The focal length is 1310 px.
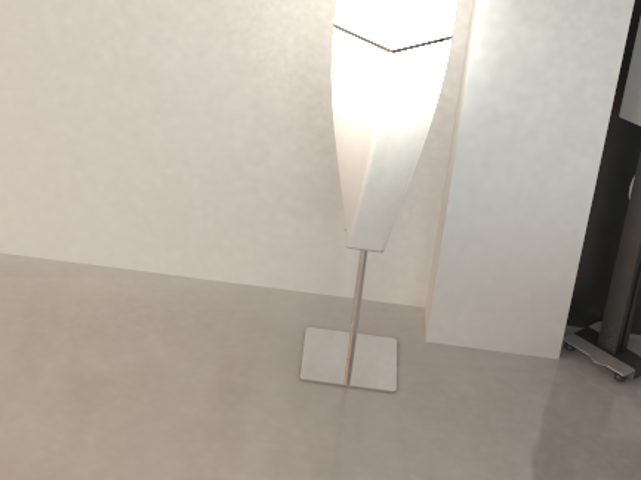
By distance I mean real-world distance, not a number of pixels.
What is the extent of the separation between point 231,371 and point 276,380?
0.44 ft

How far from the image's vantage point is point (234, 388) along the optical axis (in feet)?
12.5

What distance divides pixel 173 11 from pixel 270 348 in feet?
3.48

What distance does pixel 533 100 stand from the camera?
3749 millimetres

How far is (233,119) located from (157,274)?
62cm

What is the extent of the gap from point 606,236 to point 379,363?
2.65 feet

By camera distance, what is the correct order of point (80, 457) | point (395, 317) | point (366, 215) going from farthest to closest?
point (395, 317) > point (366, 215) > point (80, 457)

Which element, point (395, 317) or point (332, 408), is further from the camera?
point (395, 317)

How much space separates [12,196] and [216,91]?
2.60ft

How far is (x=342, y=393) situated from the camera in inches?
152

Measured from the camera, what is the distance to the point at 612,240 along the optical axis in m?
4.17

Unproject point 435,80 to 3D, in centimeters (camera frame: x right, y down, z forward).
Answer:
(31, -43, 354)

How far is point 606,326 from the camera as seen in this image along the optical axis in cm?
412

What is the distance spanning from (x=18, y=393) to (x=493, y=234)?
1.46 m

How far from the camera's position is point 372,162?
357 centimetres

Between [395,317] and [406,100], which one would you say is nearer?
[406,100]

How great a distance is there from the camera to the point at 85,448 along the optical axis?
351 cm

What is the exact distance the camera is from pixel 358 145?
3585 mm

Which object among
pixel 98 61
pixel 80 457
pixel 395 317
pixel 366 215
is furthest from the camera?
pixel 395 317

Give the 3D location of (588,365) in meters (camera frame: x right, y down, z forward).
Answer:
(0.80, 0.37, 4.14)

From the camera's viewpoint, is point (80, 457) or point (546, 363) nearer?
point (80, 457)

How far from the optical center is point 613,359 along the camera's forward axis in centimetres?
411

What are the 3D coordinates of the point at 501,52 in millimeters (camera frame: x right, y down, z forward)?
(496, -520, 3689)
